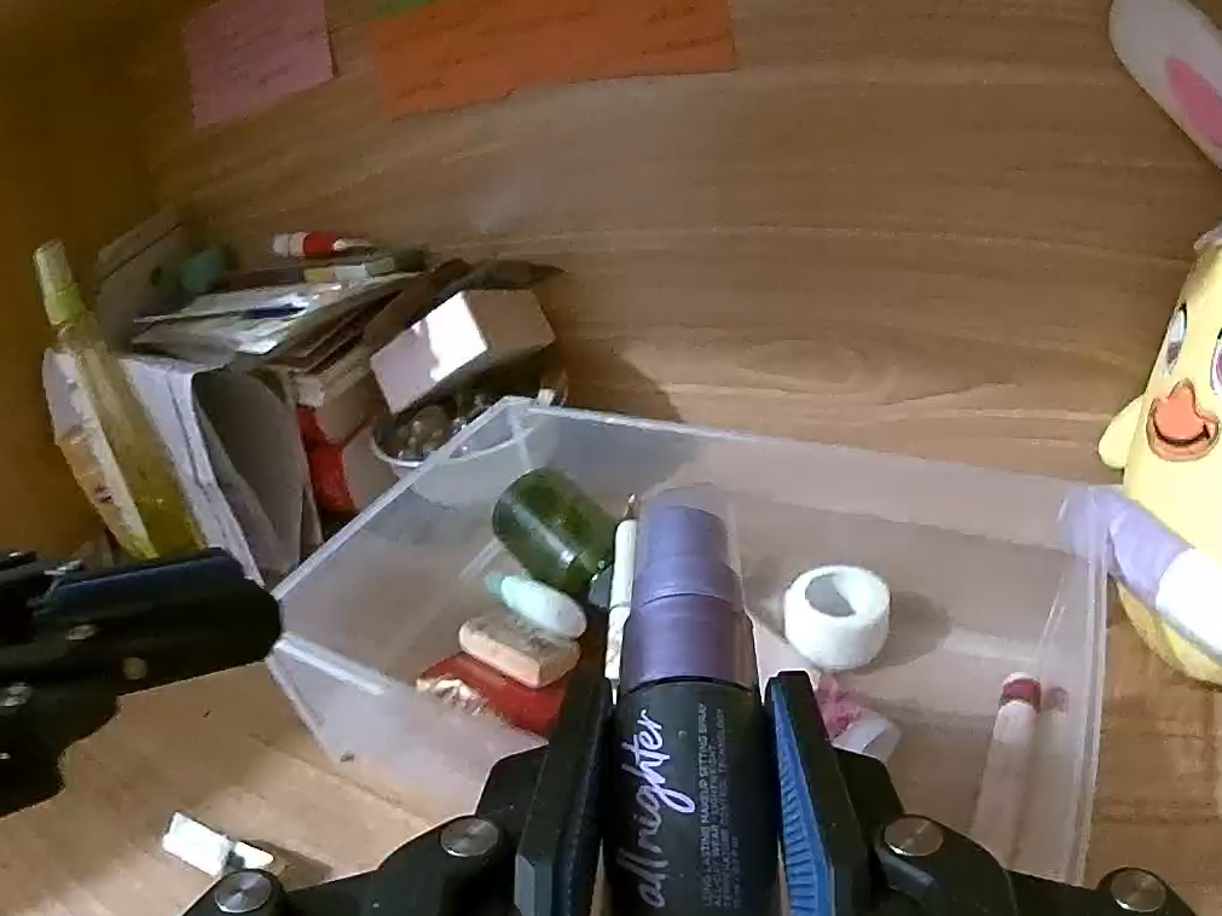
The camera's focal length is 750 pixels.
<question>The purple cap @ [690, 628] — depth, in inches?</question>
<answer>Estimated at 4.7 inches.</answer>
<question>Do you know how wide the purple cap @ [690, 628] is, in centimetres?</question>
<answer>About 1.9 centimetres, judging by the image.</answer>
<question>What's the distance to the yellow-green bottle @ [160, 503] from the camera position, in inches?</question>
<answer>14.4 inches from the camera.</answer>
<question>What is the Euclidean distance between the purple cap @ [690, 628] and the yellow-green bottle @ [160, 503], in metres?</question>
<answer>Just about 0.398 metres.</answer>
